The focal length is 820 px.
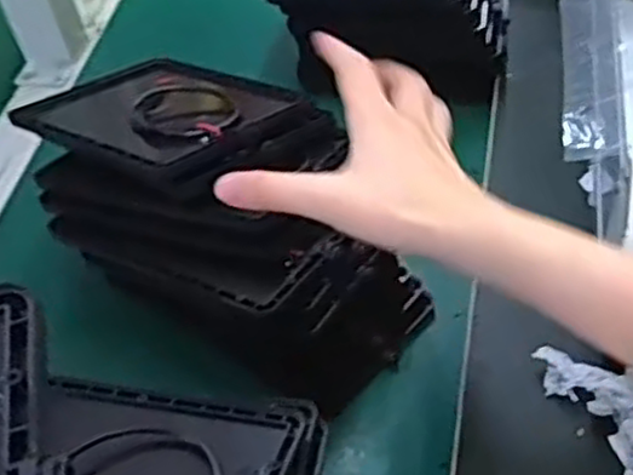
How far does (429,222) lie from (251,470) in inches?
5.42

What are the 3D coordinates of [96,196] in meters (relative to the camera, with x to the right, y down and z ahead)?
(-0.121, -0.021, 0.529)

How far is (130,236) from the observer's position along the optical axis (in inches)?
20.43

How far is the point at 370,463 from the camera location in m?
0.50

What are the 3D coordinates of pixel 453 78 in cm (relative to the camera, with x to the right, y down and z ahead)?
(12.2, -13.9, 72.5)

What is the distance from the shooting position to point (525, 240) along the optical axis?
13.82 inches

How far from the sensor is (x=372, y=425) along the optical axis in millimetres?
524

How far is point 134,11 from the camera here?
87.9 centimetres

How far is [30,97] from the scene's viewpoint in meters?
0.80

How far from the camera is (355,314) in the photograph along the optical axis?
0.55m

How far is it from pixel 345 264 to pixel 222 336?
9.6 cm

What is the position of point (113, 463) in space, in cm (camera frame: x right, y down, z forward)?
(-8.7, 10.2, 39.4)

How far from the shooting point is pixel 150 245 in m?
0.51

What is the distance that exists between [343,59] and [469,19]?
11.12 inches

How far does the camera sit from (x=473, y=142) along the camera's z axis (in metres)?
0.69
